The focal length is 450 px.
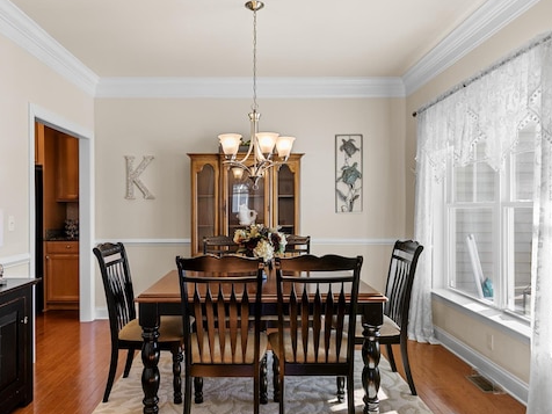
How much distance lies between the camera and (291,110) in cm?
519

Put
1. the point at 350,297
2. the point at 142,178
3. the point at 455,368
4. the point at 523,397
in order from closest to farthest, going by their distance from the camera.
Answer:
the point at 350,297 < the point at 523,397 < the point at 455,368 < the point at 142,178

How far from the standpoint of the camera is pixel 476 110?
347cm

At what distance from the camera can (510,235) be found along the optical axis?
11.4ft

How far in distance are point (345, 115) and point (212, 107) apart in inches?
59.6

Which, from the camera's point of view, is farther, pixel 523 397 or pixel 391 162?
pixel 391 162

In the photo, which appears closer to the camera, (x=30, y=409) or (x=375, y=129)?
(x=30, y=409)

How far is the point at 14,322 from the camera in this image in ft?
8.81

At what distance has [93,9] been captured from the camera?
3.21 metres

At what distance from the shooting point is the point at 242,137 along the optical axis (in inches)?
204

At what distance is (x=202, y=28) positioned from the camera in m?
3.58

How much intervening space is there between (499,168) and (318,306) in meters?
1.74

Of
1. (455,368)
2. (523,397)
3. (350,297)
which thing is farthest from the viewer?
(455,368)

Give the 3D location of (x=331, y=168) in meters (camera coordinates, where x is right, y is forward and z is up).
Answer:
(0.63, 5.25, 0.44)

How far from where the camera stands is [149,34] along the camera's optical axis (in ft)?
12.1

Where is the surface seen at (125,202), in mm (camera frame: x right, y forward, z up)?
(-1726, 5129, 54)

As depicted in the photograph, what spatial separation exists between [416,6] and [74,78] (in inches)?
128

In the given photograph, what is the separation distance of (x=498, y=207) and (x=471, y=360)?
124 centimetres

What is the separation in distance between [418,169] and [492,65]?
1542 millimetres

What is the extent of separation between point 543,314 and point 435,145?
199 cm

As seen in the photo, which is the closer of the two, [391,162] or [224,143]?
[224,143]

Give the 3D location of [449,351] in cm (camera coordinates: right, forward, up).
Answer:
(150, 409, -126)

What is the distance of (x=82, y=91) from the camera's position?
186 inches
